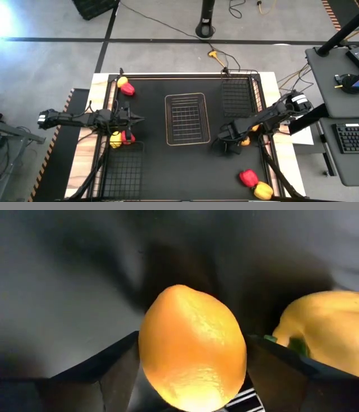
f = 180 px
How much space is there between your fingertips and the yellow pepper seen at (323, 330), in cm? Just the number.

7.5

